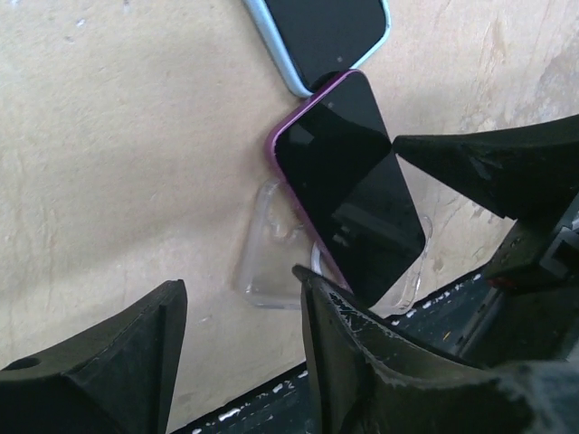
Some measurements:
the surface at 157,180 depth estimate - 0.181 m
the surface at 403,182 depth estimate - 0.251 m
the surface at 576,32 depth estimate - 0.365 m
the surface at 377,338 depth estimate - 0.087 m
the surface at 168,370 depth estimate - 0.118 m
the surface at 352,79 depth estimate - 0.207 m
